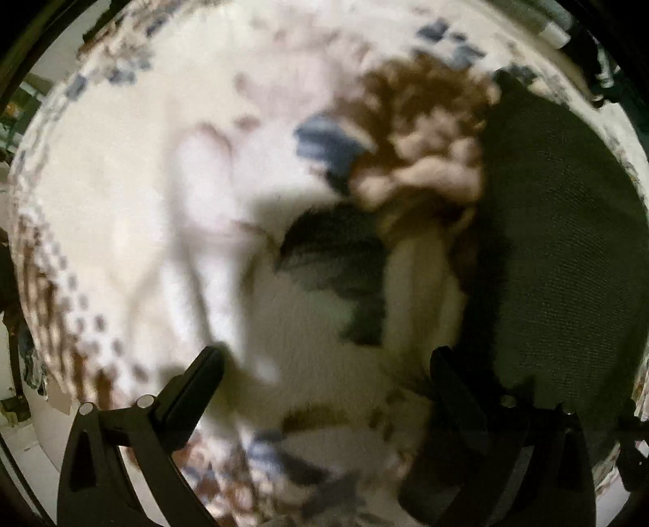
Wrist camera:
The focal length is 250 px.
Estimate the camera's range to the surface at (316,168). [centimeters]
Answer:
9.1cm
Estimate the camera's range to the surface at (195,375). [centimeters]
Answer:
8.0cm
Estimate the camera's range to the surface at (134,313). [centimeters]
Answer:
9.5cm
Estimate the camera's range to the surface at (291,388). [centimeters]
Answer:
9.6cm
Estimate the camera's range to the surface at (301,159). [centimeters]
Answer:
9.1cm
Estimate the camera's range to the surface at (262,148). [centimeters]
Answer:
9.0cm
